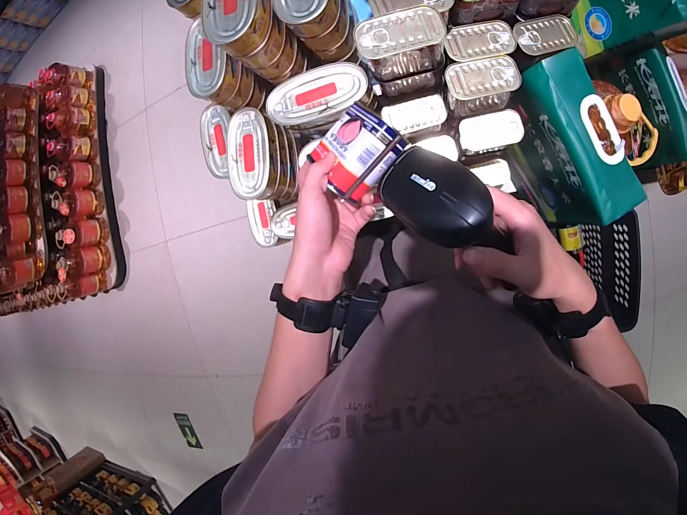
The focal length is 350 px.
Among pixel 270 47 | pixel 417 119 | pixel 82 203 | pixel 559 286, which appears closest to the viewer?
pixel 559 286

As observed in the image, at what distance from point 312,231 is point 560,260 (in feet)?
0.76

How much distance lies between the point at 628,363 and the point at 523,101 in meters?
0.39

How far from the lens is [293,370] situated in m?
0.36

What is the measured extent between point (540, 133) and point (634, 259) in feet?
2.35

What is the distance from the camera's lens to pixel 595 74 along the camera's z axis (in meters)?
0.49

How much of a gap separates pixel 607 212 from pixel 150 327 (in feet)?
7.13

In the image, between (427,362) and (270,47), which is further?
(270,47)

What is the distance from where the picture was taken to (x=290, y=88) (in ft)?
1.45

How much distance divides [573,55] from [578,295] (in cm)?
33.2

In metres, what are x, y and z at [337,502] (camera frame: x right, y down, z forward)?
(-0.003, 0.142, 0.166)

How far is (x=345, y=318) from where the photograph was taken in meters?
0.36

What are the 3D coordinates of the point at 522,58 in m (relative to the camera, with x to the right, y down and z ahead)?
(0.237, -0.260, 0.360)

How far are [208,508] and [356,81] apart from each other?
0.49 m

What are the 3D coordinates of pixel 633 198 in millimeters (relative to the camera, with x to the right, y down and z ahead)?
(407, -79, 359)

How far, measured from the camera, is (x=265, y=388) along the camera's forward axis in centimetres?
36.3

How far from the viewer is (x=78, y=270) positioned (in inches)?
59.41

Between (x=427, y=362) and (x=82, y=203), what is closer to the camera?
(x=427, y=362)

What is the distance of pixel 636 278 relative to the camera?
2.586 ft

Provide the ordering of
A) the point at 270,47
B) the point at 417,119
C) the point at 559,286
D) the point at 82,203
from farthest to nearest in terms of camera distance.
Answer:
the point at 82,203, the point at 417,119, the point at 270,47, the point at 559,286

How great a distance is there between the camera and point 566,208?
493 mm

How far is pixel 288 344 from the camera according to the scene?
0.36m
